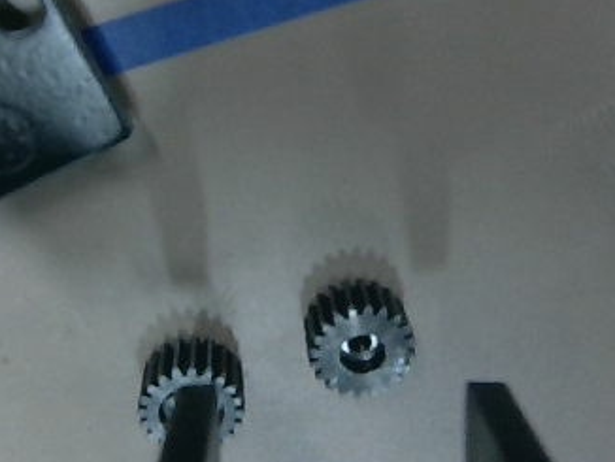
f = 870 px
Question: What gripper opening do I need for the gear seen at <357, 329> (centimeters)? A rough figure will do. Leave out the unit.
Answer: 2

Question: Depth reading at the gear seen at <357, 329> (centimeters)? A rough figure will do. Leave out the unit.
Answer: 18

